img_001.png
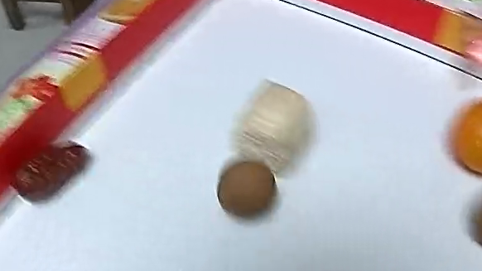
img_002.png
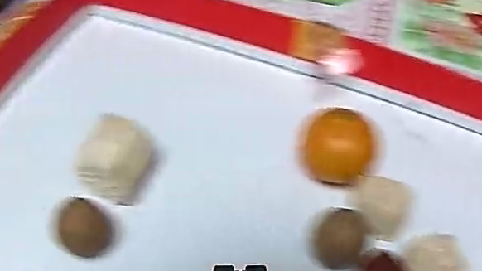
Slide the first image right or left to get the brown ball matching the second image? left
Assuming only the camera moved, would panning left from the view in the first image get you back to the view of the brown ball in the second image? no
